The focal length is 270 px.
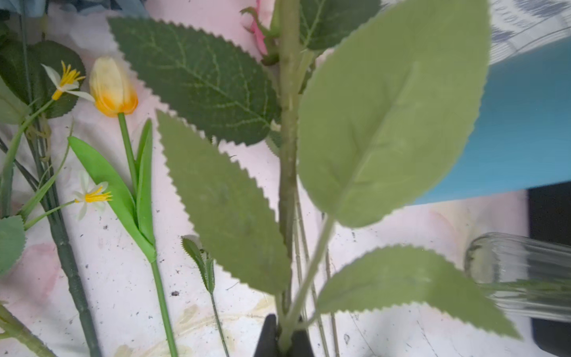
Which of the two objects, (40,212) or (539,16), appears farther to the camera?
(539,16)

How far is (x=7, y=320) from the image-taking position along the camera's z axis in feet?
0.56

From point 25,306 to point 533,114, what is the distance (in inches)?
13.68

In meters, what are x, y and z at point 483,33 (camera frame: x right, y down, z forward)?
(0.042, -0.029, 0.057)

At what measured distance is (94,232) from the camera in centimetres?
21.7

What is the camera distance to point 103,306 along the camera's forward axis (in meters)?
0.21

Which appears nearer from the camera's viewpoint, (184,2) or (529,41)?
(184,2)

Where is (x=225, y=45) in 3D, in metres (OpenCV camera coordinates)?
(-0.017, -0.036, 0.076)

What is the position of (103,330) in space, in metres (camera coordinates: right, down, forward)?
(-0.146, 0.114, 0.212)

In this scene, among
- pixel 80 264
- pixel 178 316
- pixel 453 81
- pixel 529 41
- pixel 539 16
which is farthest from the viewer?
pixel 529 41

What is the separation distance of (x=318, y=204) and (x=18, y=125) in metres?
0.23

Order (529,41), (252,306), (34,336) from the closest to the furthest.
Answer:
(34,336) < (252,306) < (529,41)

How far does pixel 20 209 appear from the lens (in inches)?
7.38

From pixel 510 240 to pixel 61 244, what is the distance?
50.3 centimetres

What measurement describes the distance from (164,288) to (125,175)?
0.10 metres

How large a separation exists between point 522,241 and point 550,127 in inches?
11.79

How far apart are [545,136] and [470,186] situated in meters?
0.06

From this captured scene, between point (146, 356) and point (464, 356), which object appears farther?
point (464, 356)

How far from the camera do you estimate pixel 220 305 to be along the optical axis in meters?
0.25

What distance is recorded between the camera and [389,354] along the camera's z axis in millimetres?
323

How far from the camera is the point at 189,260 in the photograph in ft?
0.80

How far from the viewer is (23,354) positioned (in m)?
0.19

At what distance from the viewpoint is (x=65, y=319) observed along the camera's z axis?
20.3cm
